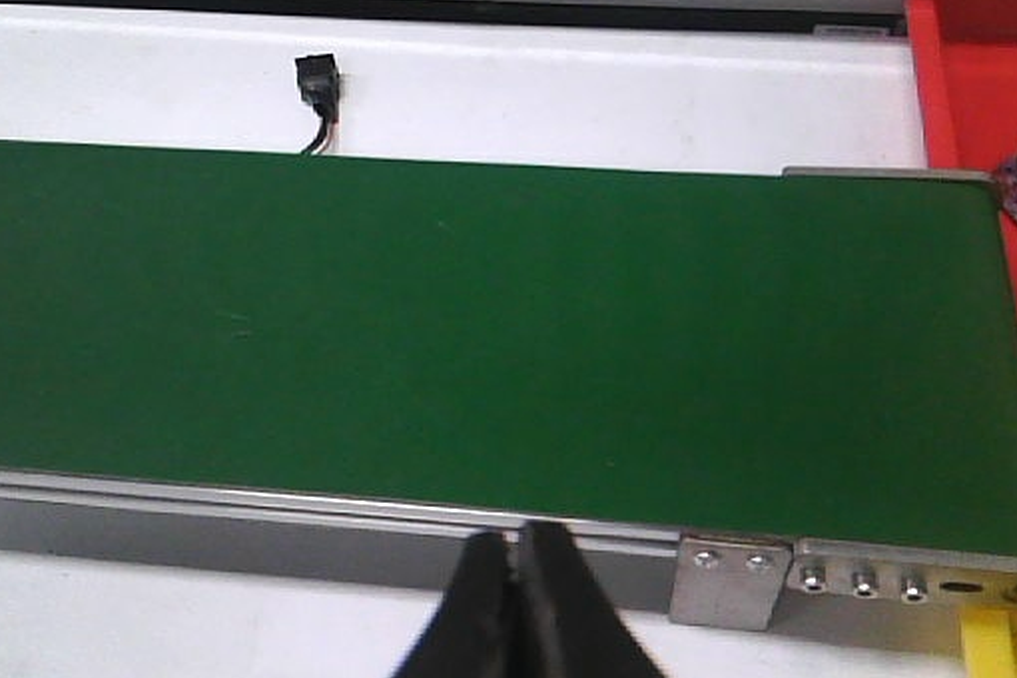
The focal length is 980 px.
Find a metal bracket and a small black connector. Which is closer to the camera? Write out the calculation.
Metal bracket: at (728, 579), depth ≈ 30.9 cm
Small black connector: at (316, 70), depth ≈ 51.4 cm
Comparison: 30.9 < 51.4
Answer: metal bracket
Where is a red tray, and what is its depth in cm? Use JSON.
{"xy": [990, 28], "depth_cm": 50.1}
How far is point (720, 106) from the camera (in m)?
0.498
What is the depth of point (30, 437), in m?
0.329
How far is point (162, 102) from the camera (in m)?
0.529
